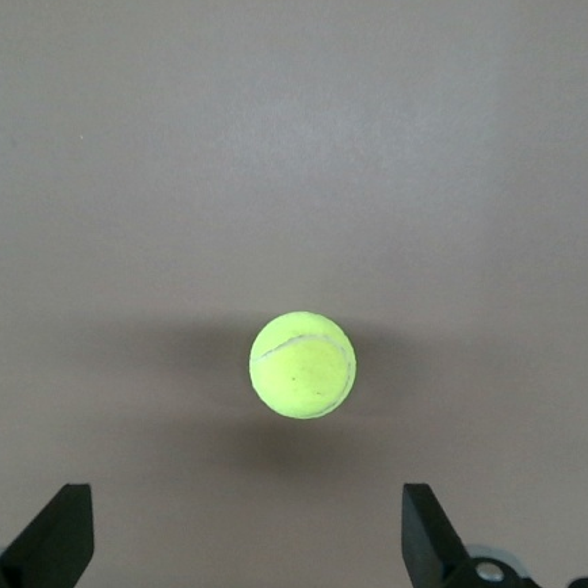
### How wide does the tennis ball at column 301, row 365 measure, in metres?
Around 0.064 m.

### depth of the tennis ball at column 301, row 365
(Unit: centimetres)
Around 30.4 cm.

